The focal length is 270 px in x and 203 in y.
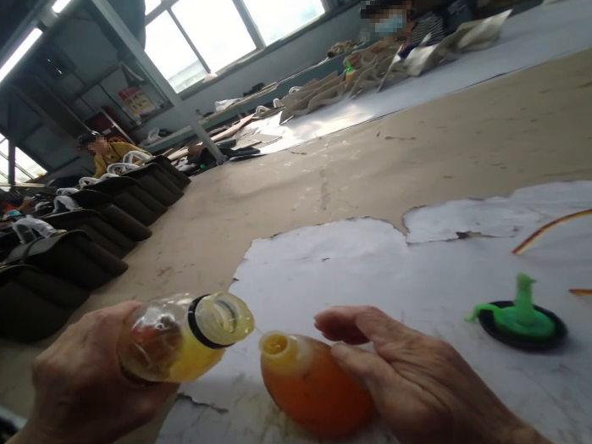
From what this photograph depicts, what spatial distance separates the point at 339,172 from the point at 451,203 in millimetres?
254

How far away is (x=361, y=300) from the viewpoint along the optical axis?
0.958 ft

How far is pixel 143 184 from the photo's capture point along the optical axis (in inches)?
28.05

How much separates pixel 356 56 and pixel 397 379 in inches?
79.61

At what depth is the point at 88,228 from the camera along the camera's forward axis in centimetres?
54.0

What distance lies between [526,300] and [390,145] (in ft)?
1.65

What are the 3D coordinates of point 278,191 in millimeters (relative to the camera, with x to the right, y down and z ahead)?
(-44, -93, 626)

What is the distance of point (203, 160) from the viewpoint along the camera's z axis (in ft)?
3.39

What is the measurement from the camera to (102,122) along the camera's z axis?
16.724 feet

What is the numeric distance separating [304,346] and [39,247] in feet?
1.79

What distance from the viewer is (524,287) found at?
197 mm

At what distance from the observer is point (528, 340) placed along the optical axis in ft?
0.73

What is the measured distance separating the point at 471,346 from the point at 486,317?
29mm

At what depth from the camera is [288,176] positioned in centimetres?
66.9

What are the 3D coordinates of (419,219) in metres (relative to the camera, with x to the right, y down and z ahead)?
(0.141, -0.004, 0.383)

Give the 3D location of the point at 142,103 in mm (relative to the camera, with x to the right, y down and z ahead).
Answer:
(-2966, -3127, 4757)

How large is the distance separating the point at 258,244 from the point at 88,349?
0.32 metres

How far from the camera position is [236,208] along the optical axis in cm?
62.0
